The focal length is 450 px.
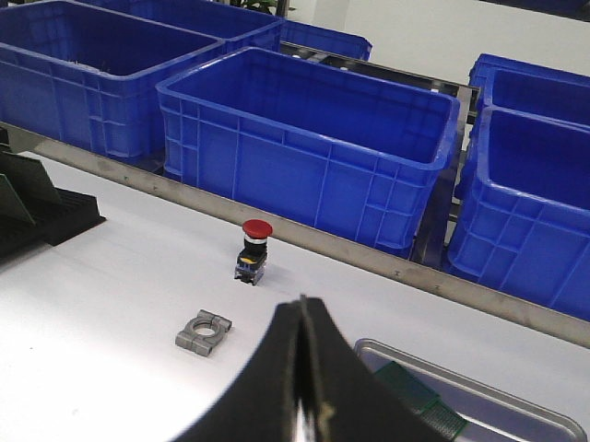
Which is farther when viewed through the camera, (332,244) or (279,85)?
(279,85)

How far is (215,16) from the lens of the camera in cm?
120.1

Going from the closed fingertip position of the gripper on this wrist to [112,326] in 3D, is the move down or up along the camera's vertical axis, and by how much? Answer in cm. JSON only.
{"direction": "down", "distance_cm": 8.7}

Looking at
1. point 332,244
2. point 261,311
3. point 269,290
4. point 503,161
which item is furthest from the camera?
point 503,161

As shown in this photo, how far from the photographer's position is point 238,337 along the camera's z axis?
0.486 metres

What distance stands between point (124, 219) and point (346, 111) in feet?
1.450

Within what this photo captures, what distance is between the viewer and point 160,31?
3.110 ft

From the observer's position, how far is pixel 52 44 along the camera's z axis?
997 mm

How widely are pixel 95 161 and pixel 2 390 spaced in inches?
17.96

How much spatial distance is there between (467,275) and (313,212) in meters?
0.226

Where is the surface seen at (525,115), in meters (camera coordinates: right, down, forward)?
(0.363, -0.154, 0.731)

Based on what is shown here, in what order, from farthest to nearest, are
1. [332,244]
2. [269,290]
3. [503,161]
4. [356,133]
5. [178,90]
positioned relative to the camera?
[356,133] > [503,161] > [178,90] > [332,244] > [269,290]

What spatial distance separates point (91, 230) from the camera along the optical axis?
62.0cm

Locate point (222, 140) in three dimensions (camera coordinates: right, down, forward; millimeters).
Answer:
(-110, -103, 655)

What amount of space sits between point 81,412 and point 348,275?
365mm

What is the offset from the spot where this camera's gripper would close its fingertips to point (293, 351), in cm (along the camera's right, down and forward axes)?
(-0.2, -0.4, -2.9)

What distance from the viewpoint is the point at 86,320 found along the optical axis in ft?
1.539

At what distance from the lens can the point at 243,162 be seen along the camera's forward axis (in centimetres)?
66.1

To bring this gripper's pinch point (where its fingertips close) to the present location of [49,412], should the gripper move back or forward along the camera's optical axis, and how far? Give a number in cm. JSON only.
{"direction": "forward", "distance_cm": 25.4}

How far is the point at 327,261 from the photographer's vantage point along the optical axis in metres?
0.656

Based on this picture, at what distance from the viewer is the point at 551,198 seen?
2.503ft

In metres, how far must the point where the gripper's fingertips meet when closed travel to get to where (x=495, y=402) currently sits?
0.434

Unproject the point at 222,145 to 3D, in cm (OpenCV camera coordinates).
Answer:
(-11.1, -9.6, 66.1)

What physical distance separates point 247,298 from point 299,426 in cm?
46.3

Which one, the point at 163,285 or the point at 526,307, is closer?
the point at 163,285

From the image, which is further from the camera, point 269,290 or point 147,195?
point 147,195

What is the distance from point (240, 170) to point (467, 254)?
1.110ft
